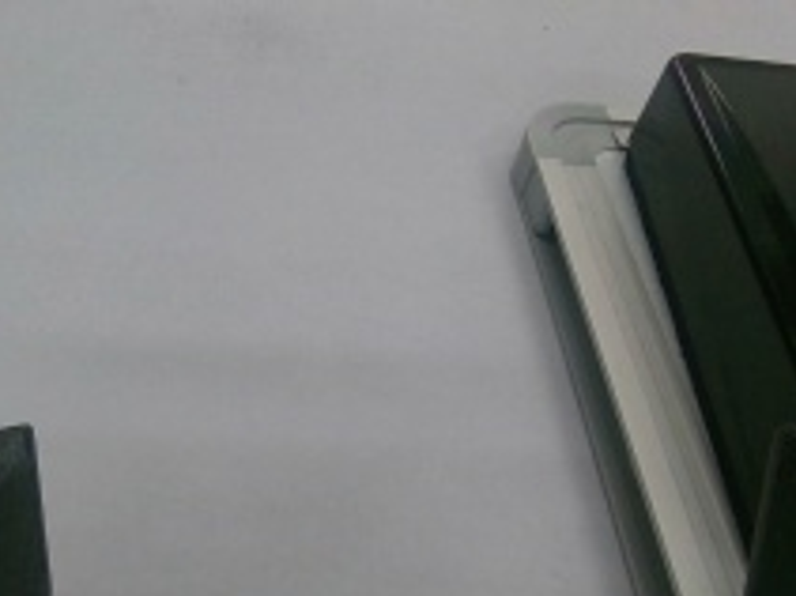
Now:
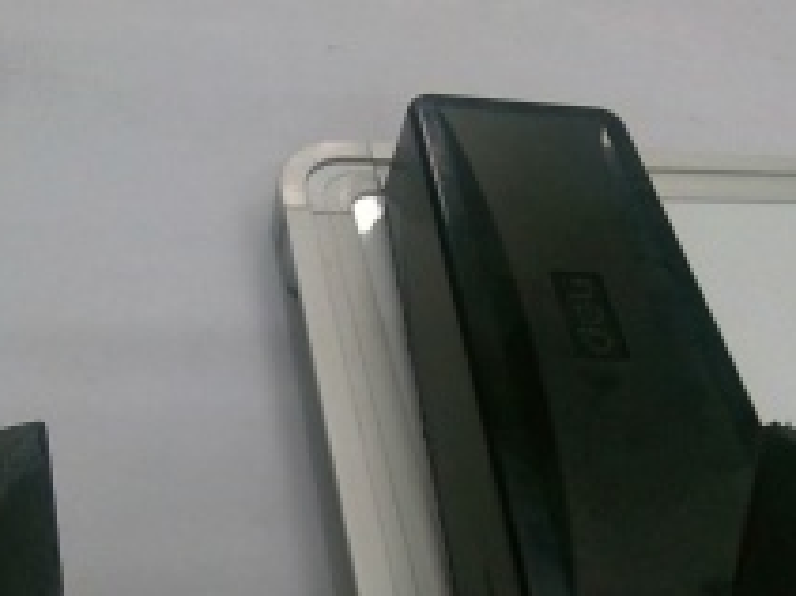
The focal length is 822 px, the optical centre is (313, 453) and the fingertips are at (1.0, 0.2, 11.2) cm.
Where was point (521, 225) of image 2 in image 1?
[786, 165]
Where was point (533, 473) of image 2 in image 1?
out of view
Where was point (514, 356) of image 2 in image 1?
out of view
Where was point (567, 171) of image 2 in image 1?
out of view
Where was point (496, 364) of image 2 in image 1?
[781, 273]
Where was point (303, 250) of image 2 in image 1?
[558, 193]
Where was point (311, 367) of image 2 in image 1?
[575, 293]
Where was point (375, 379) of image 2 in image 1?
[633, 305]
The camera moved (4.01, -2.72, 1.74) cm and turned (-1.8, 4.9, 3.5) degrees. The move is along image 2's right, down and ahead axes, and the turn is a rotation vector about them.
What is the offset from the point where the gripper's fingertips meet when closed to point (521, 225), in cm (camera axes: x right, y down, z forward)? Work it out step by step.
Same point in image 1: (786, 165)
Lens distortion: small
Corrected for the turn = (786, 165) rotated by (1.8, -4.9, -3.5) degrees = (683, 123)
Shift in x = 683 - 521 = 162 px
Pixels from centre = 683 - 313 = 370 px
Depth = (focal length * move right - pixels from centre * move ahead) / shift = (822 * 4.01 - 370 * 1.74) / 162 = (3296.22 - 643.8) / 162 = 2652.42 / 162 = 16.4 cm
Right of the camera = (x - centre x) * depth / focal length = (521 - 313) * 16.4 / 822 = 4.1 cm
Down from the camera = (y - centre y) * depth / focal length = (225 - 453) * 16.4 / 822 = -4.5 cm
From the fingertips = (right, down, depth) - fingertips = (4.1, -4.5, 16.4) - (1.0, 0.2, 11.2) = (3.1, -4.7, 5.2) cm
Between the fingers? no
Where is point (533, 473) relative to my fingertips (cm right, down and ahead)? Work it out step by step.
Same point in image 1: out of view, so can't triangulate
Depth ≈ 12.7 cm
Right of the camera = (x - centre x) * depth / focal length = (533 - 313) * 12.7 / 822 = 3.4 cm
Down from the camera = (y - centre y) * depth / focal length = (473 - 453) * 12.7 / 822 = 0.3 cm
From the fingertips = (right, down, depth) - fingertips = (3.4, 0.3, 12.7) - (1.0, 0.2, 11.2) = (2.4, 0.1, 1.5) cm
Between the fingers? maybe
